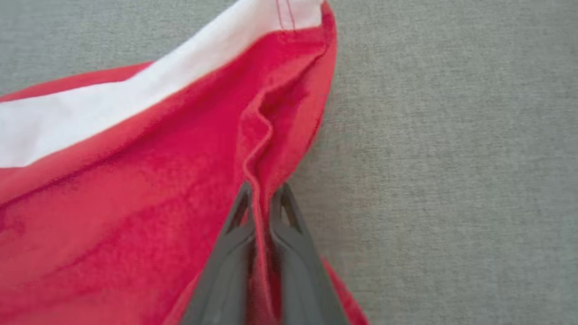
1. Can you measure the red shorts at x=67, y=211 to the spot at x=472, y=300?
(1) 9.8 centimetres
(2) 16.1 centimetres
2
2. Am I right that the spot at x=154, y=0 is closer to the camera than the red shorts at x=67, y=211, or not?
(1) Yes
(2) No
2
3. distance camera the spot at x=42, y=292
(1) 11.0 centimetres
(2) 19.9 centimetres
1
4. What's the camera depth reading for the spot at x=169, y=143?
(1) 26.0 centimetres
(2) 12.3 centimetres
2
